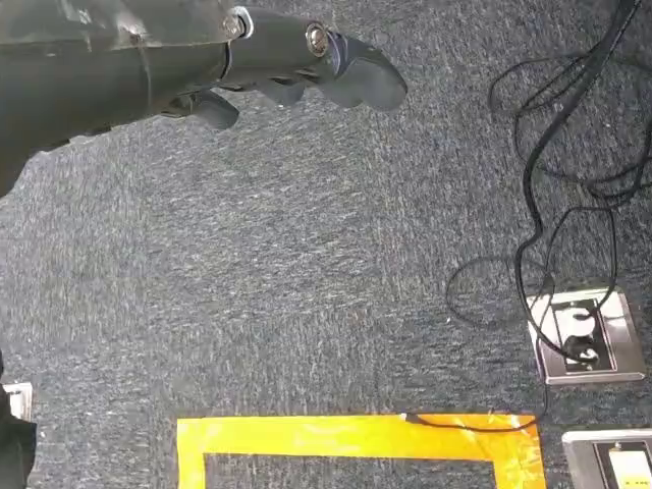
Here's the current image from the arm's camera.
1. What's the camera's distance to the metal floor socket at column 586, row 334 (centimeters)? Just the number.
55.6
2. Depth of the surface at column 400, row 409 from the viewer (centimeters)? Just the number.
63.2
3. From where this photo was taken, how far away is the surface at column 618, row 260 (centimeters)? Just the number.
56.6
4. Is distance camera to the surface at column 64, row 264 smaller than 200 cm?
Yep
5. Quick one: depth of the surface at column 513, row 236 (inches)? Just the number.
24.4
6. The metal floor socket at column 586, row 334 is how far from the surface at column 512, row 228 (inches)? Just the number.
6.4
